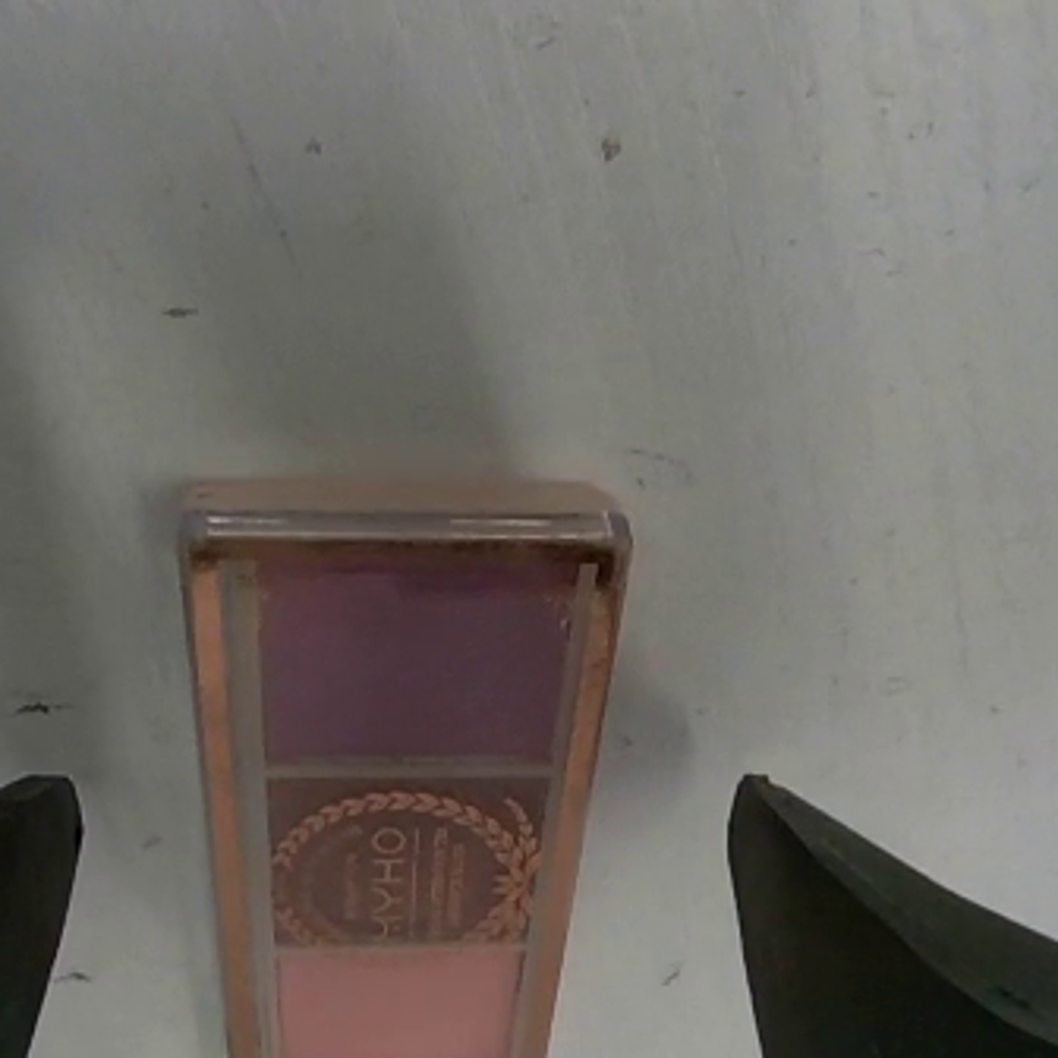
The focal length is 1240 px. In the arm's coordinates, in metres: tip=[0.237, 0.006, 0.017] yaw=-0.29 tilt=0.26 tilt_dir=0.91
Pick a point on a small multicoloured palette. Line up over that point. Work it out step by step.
Small multicoloured palette: pixel (404, 643)
Where the gripper would land: (398, 790)
Offset right in the image ≈ 0.001 m
Offset up in the image ≈ 0.023 m
Image right, in the arm's axes = (cos(yaw), sin(yaw)) = (cos(-0.29), sin(-0.29)) = (0.958, -0.286)
Image up, in the arm's axes = (-sin(yaw), cos(yaw)) = (0.286, 0.958)
Move = offset right × image right + offset up × image up = 0.001 × (0.958, -0.286) + 0.023 × (0.286, 0.958) = (0.008, 0.022) m
New position = tip + move = (0.237, 0.006) + (0.008, 0.022) = (0.245, 0.028) m
Distance to move = √(0.008² + 0.022²) = 0.023 m
Lined up before moving (within 0.02 m)? 0.023 ≥ 0.02, so no
